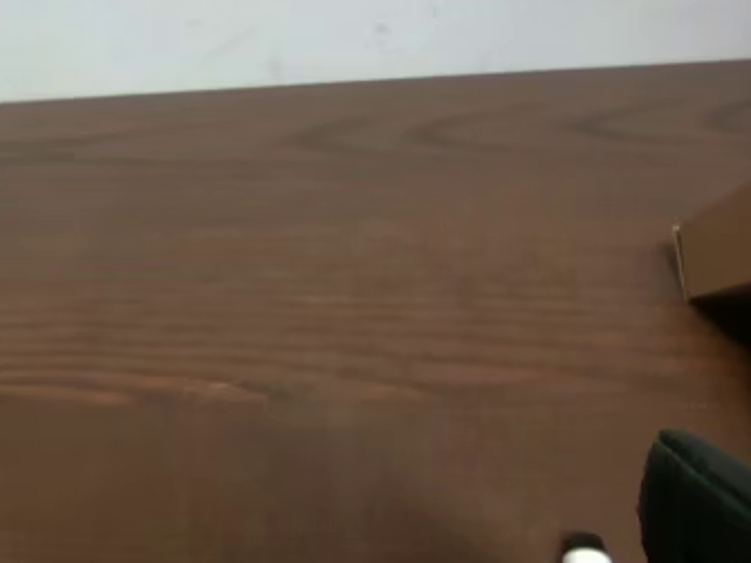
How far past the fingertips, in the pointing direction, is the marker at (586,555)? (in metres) 0.094
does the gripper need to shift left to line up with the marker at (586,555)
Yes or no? No.
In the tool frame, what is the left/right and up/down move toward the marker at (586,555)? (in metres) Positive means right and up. [0.097, -0.136]
